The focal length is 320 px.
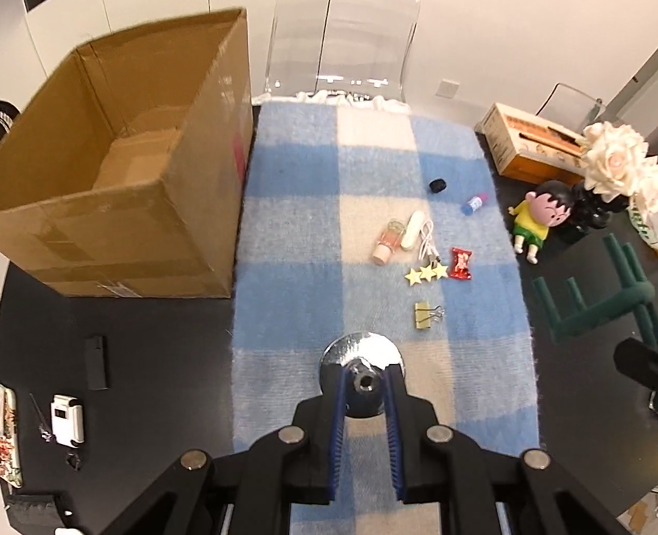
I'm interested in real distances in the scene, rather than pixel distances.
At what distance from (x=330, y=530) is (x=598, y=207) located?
58.4cm

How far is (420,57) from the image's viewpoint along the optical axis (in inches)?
40.13

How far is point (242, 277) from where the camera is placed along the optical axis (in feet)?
1.199

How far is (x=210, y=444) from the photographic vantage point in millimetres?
292

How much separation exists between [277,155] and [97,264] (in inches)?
11.36

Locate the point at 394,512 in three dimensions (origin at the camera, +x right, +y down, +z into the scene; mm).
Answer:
(65, 272, 273)

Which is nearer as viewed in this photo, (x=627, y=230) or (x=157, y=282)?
(x=157, y=282)

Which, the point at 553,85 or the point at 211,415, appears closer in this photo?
the point at 211,415

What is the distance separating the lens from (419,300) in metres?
0.375

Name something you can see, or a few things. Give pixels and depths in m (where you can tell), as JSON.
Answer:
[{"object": "white cable", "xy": [428, 243]}, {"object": "small blue bottle", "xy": [476, 204], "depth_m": 0.424}, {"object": "black cap", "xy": [437, 185], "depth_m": 0.423}, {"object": "gold binder clip", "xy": [423, 308], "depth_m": 0.365}, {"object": "red packet", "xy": [460, 264], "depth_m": 0.390}, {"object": "open cardboard box", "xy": [112, 165], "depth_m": 0.410}]

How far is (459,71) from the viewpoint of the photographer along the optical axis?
105.7cm

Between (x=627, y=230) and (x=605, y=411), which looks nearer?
(x=605, y=411)

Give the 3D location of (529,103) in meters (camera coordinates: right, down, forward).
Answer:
(0.908, -0.799, 1.142)

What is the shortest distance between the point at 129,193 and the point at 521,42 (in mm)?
1398

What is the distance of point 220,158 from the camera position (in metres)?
0.280

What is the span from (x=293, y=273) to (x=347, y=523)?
29.7 centimetres

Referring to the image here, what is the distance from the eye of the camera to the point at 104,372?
0.990 ft

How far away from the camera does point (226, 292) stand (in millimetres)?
342
